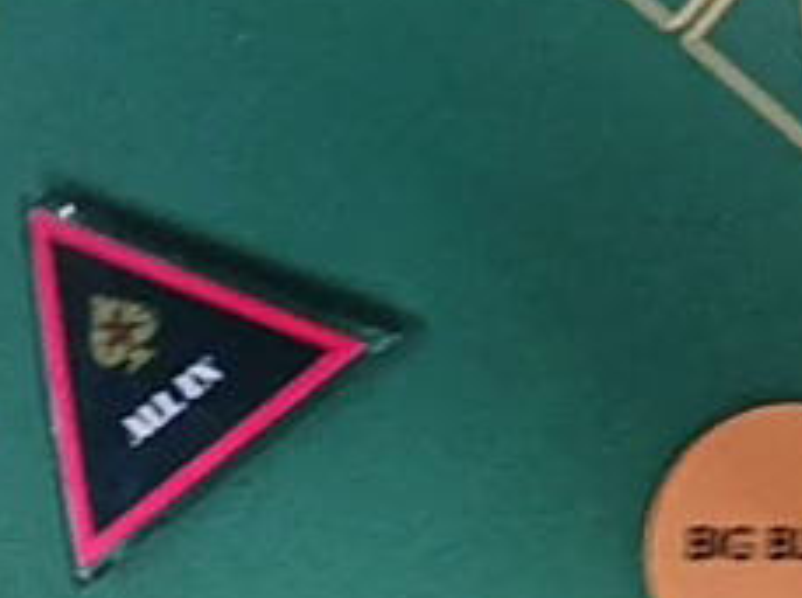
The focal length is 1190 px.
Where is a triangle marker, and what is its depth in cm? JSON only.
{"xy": [176, 365], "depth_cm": 19.2}
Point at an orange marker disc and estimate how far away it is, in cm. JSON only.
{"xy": [782, 522], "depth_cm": 19.2}
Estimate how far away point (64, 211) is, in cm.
20.5
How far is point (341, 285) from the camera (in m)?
0.202
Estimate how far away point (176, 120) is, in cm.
20.8
